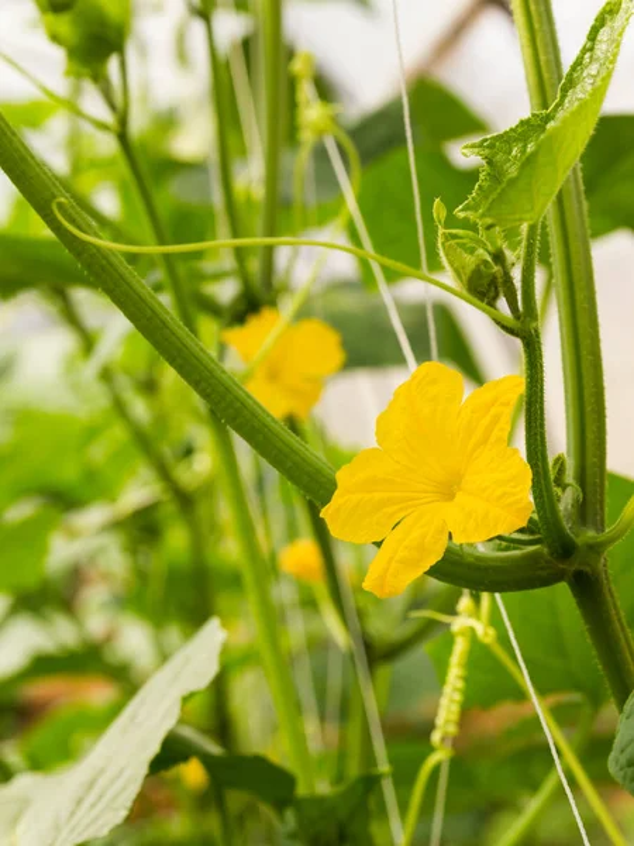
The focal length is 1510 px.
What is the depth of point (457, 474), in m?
0.343
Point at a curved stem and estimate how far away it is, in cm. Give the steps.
Pixel: (281, 241)
Opposite edges: (57, 216), (517, 326)
Size in pixels = sqrt((517 - 57)**2 + (326 - 216)**2) = 473 px
True size ~ 10.5 cm
Depth = focal length * true size / size in pixels = 1510 * 10.5 / 473 = 33.5 cm
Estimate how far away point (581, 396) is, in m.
0.373
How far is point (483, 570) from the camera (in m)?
0.350
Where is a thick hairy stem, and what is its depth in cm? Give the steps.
Pixel: (536, 411)
Opposite edges: (527, 227), (558, 557)
Size in pixels = sqrt((558 - 527)**2 + (557 - 227)**2) = 331 px
True size ~ 7.3 cm
Depth = focal length * true size / size in pixels = 1510 * 7.3 / 331 = 33.3 cm
